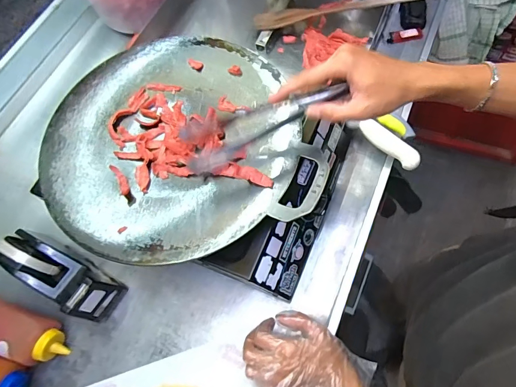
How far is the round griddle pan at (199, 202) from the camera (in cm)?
48.9
